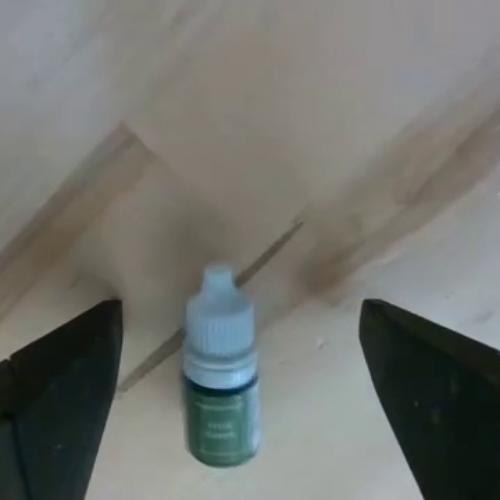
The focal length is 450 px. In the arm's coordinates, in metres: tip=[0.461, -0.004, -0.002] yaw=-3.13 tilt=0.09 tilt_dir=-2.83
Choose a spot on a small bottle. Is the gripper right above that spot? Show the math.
Small bottle: pixel (221, 400)
Spot straight below the gripper: (252, 325)
Error right in the image ≈ -0.008 m
Error up in the image ≈ -0.013 m
Image right, in the arm's axes = (cos(yaw), sin(yaw)) = (cos(-3.13), sin(-3.13)) = (-1.000, -0.012)
Image up, in the arm's axes = (-sin(yaw), cos(yaw)) = (0.012, -1.000)
Move = error right × image right + error up × image up = -0.008 × (-1.000, -0.012) + (-0.013) × (0.012, -1.000) = (0.008, 0.013) m
New position = tip + move = (0.461, -0.004) + (0.008, 0.013) = (0.469, 0.009) m
Distance to move = √(0.008² + 0.013²) = 0.015 m
Lined up (within 0.02 m)? 0.015 < 0.02, so yes
